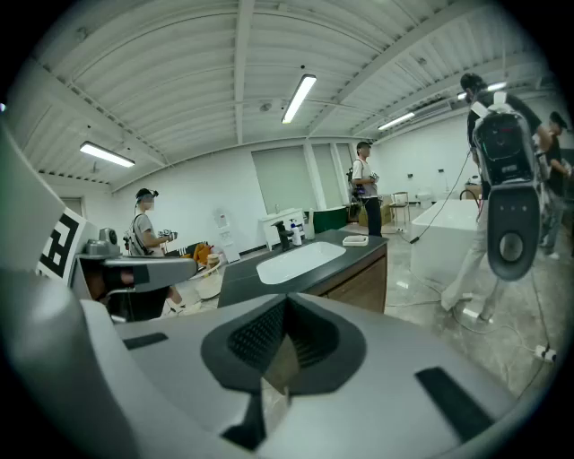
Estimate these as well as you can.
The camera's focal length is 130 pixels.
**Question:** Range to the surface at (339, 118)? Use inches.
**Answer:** That's 108.4 inches.

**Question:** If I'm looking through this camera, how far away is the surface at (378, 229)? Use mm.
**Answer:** 1771 millimetres, roughly.

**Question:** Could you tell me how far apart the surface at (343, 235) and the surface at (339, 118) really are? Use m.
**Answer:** Around 3.548 metres, point to point.

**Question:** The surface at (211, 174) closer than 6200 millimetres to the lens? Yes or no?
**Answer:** Yes

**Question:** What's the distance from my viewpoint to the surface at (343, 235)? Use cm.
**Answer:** The surface at (343, 235) sits about 79.3 centimetres away.

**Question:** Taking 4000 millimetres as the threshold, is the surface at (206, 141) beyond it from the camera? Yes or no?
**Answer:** No

